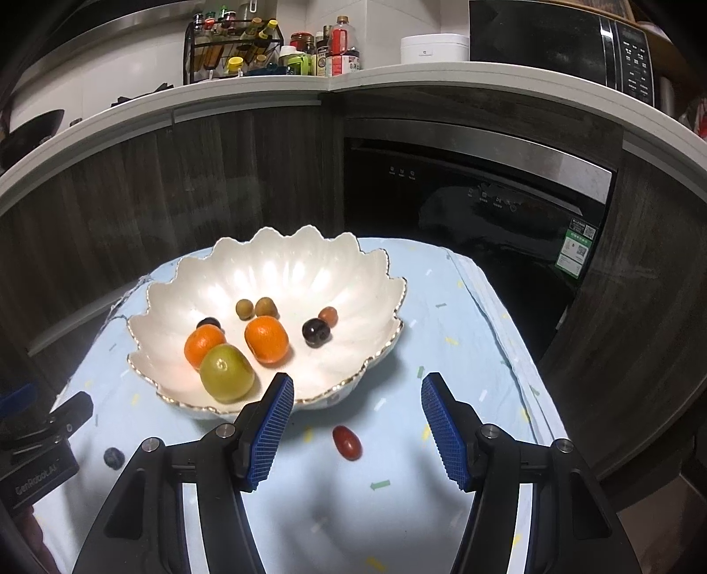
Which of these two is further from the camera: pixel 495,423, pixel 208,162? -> pixel 208,162
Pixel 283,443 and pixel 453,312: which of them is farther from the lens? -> pixel 453,312
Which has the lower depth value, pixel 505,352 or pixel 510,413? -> pixel 510,413
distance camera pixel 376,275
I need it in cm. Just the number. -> 29.6
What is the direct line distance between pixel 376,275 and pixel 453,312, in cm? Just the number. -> 10.7
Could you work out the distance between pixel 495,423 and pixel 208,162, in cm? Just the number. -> 65.3
